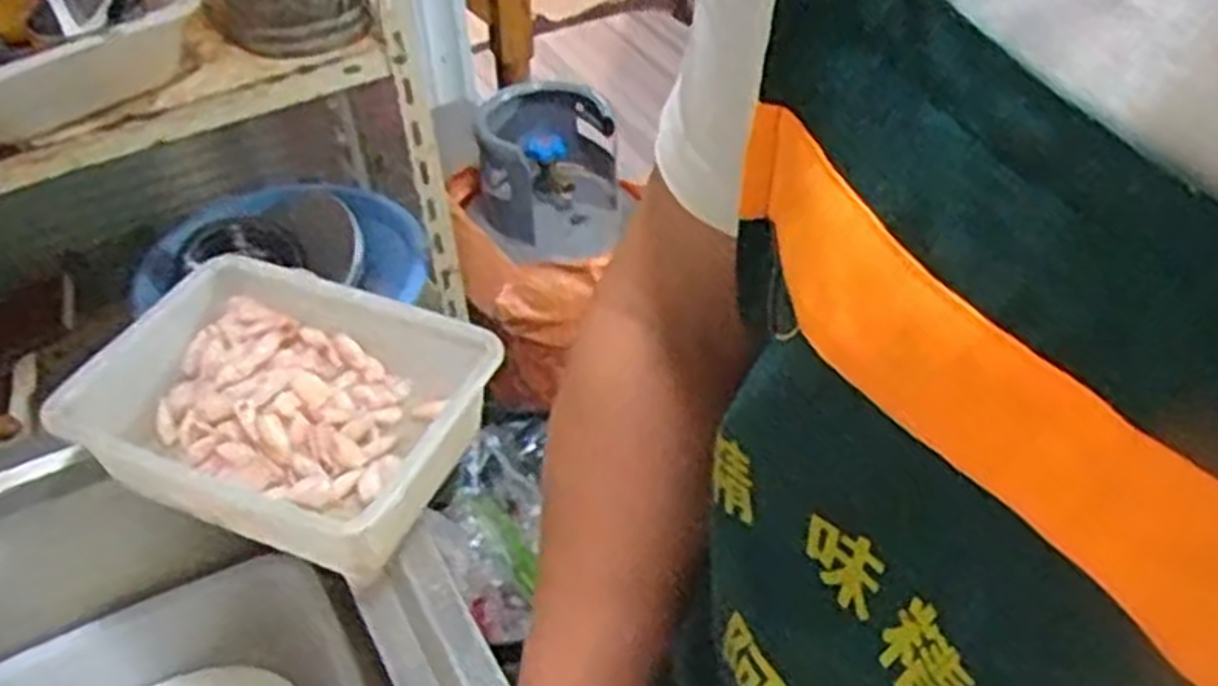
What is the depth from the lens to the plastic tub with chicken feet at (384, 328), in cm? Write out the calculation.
Edge pixels: (109, 341), (445, 481)
True size across the line of sight ≈ 28.3 cm
Size in pixels = sqrt((445 - 109)^2 + (481 - 341)^2) = 364 px
Focal length ≈ 1050 px
Distance from the camera = focal length * true size / size in pixels = 1050 * 28.3 / 364 = 81.6 cm
